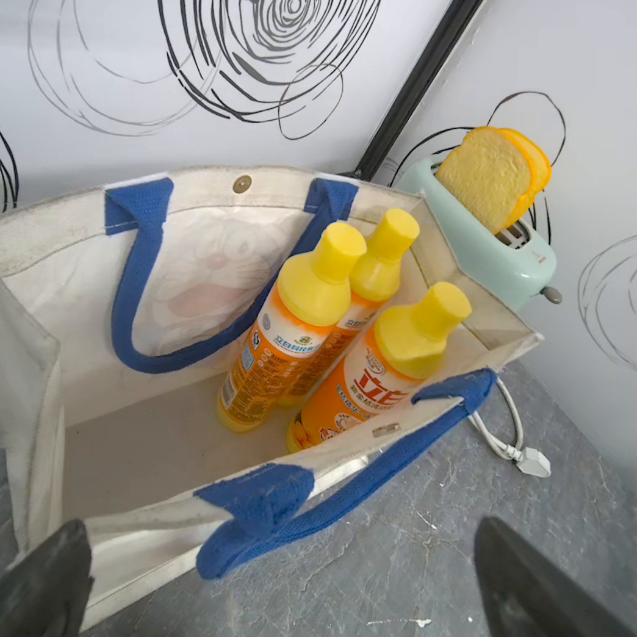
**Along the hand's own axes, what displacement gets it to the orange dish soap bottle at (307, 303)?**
Right 1.8 cm; down 3.6 cm; forward 17.9 cm

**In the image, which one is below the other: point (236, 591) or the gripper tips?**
Point (236, 591)

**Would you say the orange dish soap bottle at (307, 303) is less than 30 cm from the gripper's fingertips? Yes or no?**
Yes

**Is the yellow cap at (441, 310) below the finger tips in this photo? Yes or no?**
No

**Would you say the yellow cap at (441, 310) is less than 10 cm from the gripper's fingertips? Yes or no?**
No

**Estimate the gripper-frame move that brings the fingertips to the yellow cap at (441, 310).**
Right 10.1 cm; down 3.3 cm; forward 16.4 cm

